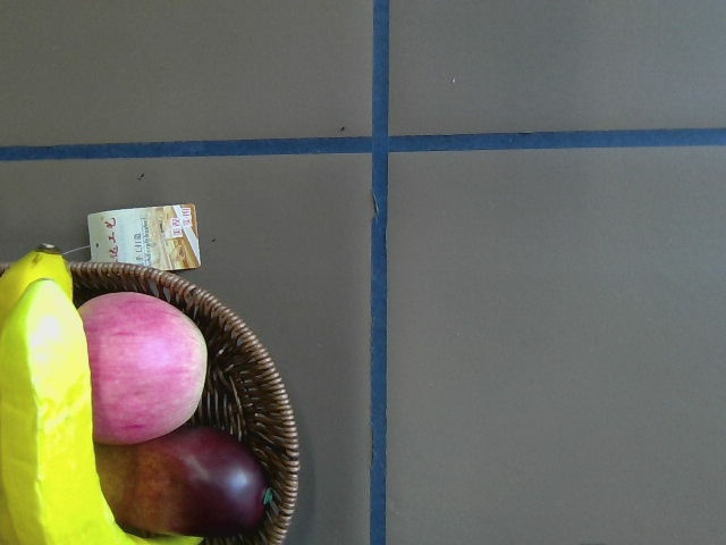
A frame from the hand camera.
**Question:** distance from pixel [472, 395] to pixel [407, 152] in cm? Return JSON.
**Answer:** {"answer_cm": 15.7}

**Question:** distance from pixel [98, 160] to pixel [455, 78] in cm? Return JSON.
**Answer:** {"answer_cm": 23.9}

**Question:** distance from pixel [323, 66] to pixel [233, 329] in cm? Return JSON.
**Answer:** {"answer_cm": 17.3}

**Question:** Depth of pixel [323, 66] from the viewer in cm? Return JSON.
**Answer:** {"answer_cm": 33.0}

**Question:** camera to pixel [455, 78] distance pls
Use cm. Return JSON.
**Answer:** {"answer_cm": 32.1}

